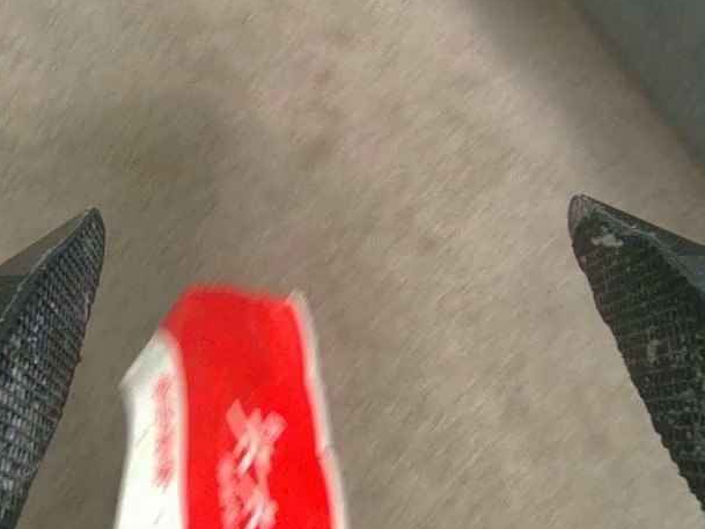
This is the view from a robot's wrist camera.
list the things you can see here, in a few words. a package, two gripper fingers, a carpet-like surface
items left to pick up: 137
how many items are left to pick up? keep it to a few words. 137 items
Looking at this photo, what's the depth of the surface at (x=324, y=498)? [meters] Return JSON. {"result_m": 0.268}
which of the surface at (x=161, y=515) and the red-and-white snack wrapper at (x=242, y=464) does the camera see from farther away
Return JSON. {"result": "red-and-white snack wrapper at (x=242, y=464)"}
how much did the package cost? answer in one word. unknown
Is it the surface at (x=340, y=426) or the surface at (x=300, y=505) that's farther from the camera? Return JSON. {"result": "surface at (x=340, y=426)"}
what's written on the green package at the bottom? the package is red and white, not green
